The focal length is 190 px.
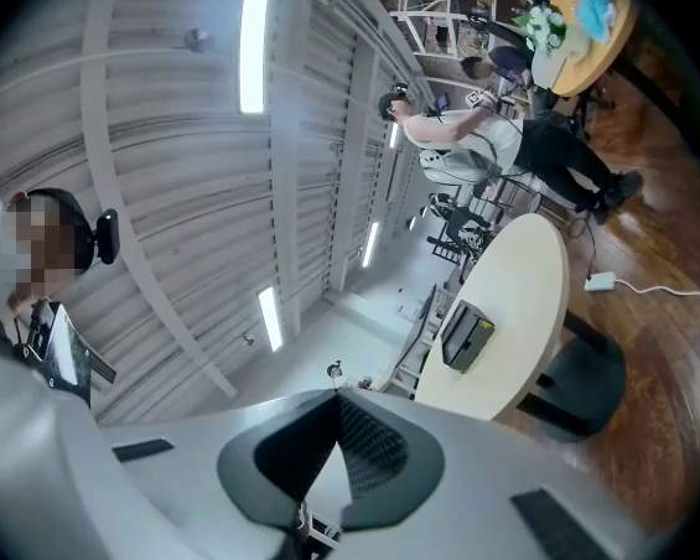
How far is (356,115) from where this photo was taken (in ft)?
8.10

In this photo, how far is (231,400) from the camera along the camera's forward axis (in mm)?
2318

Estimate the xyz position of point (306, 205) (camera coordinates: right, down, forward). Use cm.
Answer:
(-65.1, -115.3, 270.8)

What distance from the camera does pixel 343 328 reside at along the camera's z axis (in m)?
4.09

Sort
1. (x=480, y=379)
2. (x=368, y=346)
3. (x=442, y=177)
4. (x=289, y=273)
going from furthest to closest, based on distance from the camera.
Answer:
1. (x=368, y=346)
2. (x=289, y=273)
3. (x=442, y=177)
4. (x=480, y=379)

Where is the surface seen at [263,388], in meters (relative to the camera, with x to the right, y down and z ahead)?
(-1.438, 1.815, 2.642)

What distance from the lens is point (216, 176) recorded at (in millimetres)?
1376

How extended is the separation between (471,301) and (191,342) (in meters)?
2.42

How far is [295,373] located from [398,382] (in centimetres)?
178.5

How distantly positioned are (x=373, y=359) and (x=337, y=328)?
1033 millimetres

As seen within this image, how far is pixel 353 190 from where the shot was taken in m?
3.19

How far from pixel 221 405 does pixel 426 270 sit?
6.19 m

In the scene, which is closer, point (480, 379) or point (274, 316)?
point (480, 379)

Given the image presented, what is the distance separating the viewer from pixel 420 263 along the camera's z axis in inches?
228.79

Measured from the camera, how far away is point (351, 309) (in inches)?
170.30

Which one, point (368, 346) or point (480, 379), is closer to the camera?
point (480, 379)

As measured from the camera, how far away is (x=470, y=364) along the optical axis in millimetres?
514

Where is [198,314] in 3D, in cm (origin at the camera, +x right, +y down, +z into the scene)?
(-173.0, 37.8, 173.9)

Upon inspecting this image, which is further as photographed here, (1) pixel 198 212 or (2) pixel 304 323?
(2) pixel 304 323

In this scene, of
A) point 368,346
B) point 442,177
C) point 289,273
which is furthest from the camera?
point 368,346

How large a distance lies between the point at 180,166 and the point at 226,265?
3.755 ft

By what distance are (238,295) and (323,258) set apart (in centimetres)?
200.2

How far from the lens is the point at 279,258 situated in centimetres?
259.3
